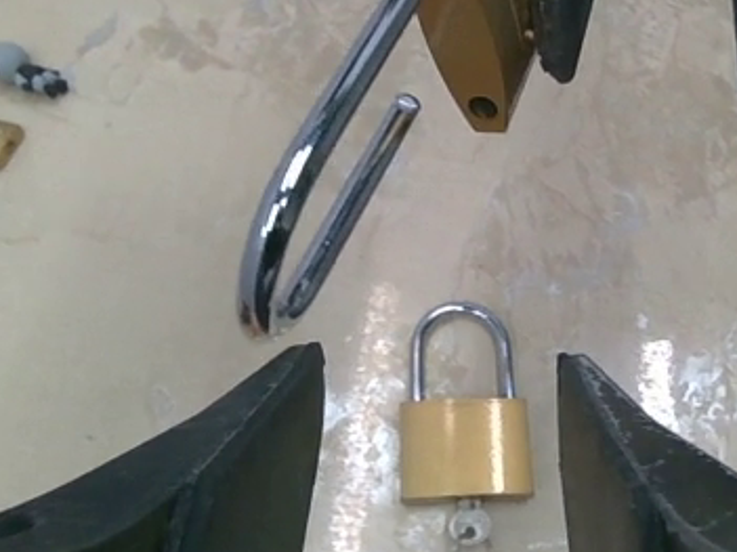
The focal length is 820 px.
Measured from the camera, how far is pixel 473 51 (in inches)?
7.08

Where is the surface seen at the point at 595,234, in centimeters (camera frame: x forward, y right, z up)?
(48.2, 13.7, 2.5)

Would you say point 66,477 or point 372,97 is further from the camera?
point 372,97

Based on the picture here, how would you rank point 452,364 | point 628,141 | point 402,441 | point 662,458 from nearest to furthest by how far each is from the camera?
point 662,458 < point 402,441 < point 452,364 < point 628,141

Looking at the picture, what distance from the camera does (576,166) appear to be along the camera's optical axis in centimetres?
50.5

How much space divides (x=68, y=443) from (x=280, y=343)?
0.118 meters

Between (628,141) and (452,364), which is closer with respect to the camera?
(452,364)

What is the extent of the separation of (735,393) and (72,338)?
367mm

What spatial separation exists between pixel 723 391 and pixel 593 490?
0.372 meters

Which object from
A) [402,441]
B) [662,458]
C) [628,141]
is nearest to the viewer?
[662,458]

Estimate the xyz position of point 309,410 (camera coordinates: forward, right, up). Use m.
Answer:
(0.138, -0.009, -0.022)

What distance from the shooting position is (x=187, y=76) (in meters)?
0.560

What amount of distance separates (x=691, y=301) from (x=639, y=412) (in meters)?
0.381

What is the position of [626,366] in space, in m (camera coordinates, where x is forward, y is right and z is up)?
(0.443, 0.143, -0.050)

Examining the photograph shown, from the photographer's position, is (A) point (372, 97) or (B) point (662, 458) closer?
(B) point (662, 458)

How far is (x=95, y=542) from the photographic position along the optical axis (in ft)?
0.234

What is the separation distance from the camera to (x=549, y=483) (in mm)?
418

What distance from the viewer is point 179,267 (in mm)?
493

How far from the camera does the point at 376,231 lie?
19.45 inches

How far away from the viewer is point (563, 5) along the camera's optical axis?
19.3 centimetres

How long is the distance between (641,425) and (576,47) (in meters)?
0.128

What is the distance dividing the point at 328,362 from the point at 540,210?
0.157m

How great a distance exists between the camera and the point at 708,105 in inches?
20.51
